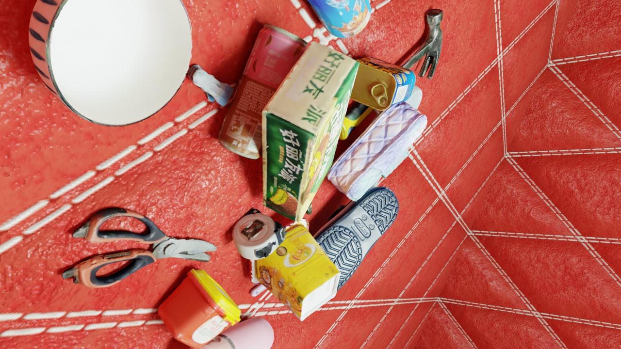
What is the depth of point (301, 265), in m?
0.645
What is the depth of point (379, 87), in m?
0.659
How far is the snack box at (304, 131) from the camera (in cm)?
55.8
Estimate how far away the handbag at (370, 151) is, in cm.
78.5
